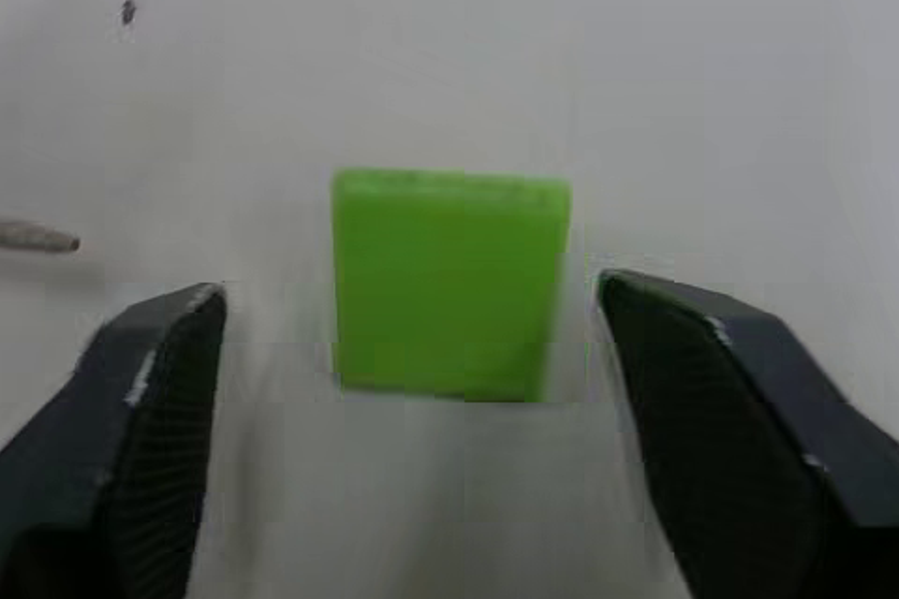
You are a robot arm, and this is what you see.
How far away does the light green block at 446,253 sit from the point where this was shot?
93 millimetres
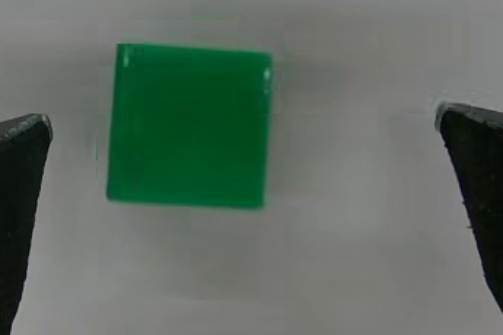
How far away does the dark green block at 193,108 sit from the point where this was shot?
102 millimetres
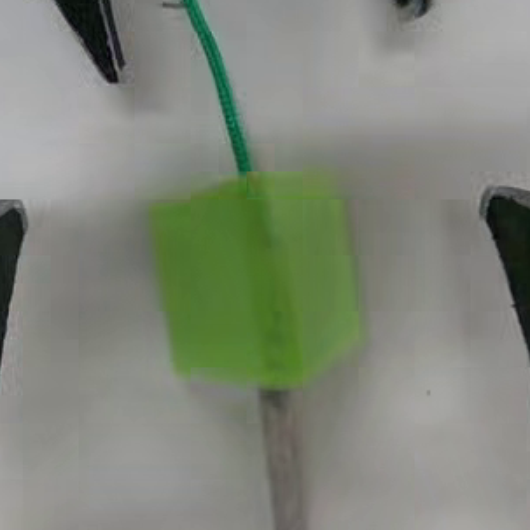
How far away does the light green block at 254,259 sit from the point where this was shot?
94 millimetres
